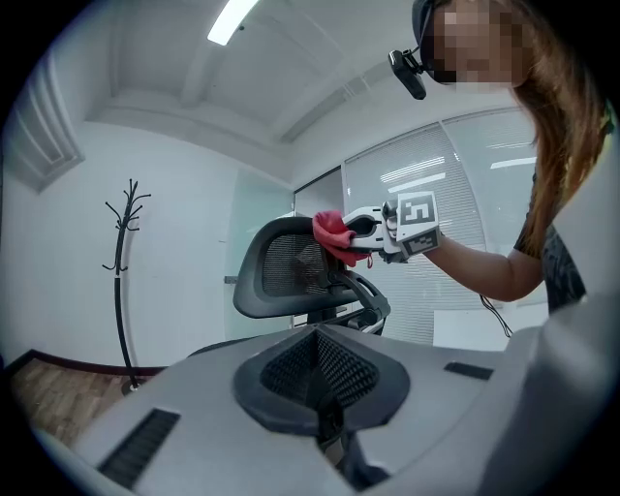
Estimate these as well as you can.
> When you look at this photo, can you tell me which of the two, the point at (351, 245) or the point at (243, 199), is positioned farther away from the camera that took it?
point at (243, 199)
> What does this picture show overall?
A long-haired person with a blurred-out face uses a white gripper device to hold a reddish-pink cloth against a black mesh office chair in a white-walled room.
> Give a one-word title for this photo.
Office
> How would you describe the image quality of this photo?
It is a brightly lit fisheye view with curved distortion and dark corners.
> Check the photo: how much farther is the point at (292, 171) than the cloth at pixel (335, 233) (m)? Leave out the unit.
2.02
